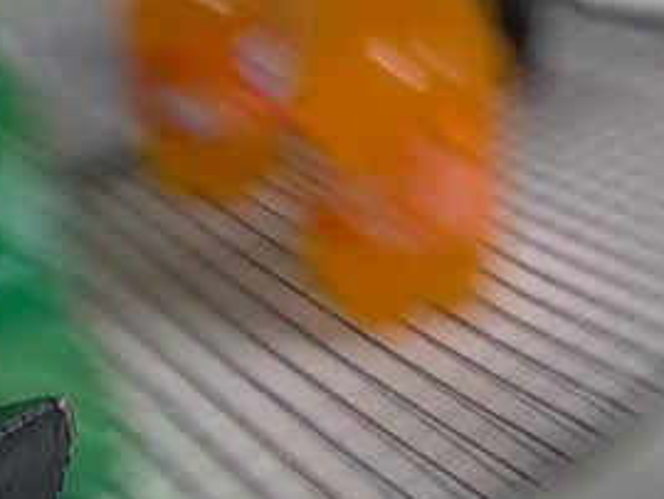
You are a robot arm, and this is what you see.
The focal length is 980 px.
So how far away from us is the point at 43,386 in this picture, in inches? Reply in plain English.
The point at 43,386 lies at roughly 8.0 inches from the camera.

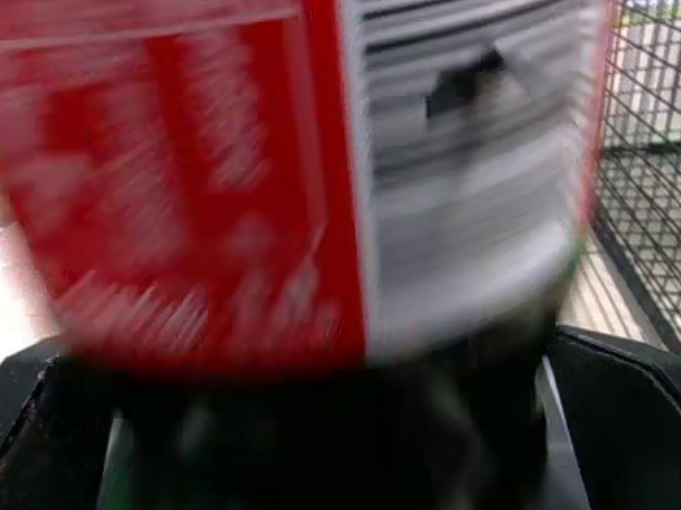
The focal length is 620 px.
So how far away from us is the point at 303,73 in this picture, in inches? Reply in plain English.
The point at 303,73 lies at roughly 2.1 inches from the camera.

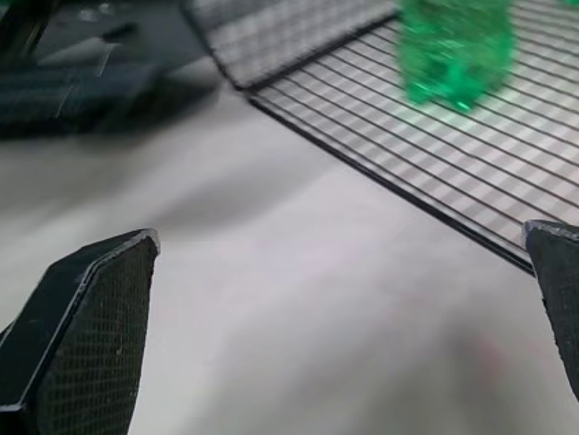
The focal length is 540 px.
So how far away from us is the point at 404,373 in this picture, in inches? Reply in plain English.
The point at 404,373 lies at roughly 6.9 inches from the camera.

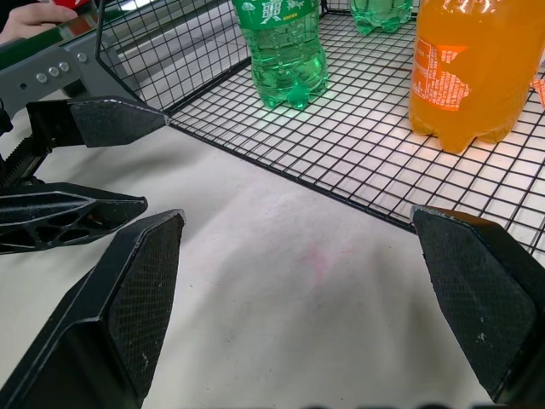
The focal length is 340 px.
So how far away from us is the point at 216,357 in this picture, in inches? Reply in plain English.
The point at 216,357 lies at roughly 5.5 inches from the camera.

